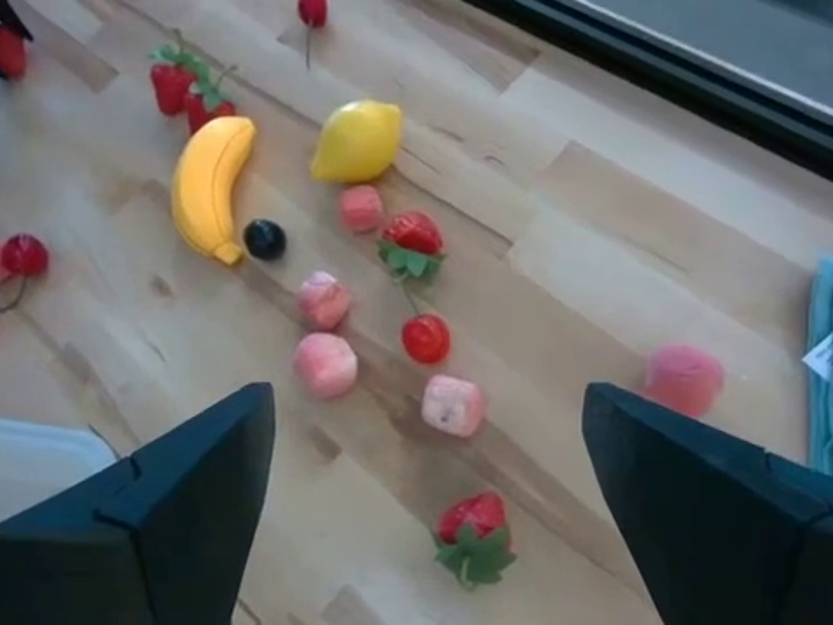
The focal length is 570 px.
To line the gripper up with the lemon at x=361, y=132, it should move 28 mm left and 37 mm up.
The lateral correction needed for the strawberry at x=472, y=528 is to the right.
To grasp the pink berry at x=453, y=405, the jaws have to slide right.
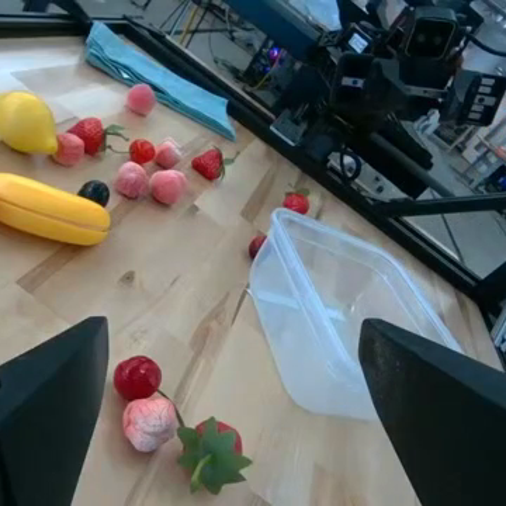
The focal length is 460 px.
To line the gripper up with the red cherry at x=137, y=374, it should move 47 mm left and 111 mm down.
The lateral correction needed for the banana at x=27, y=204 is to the left.
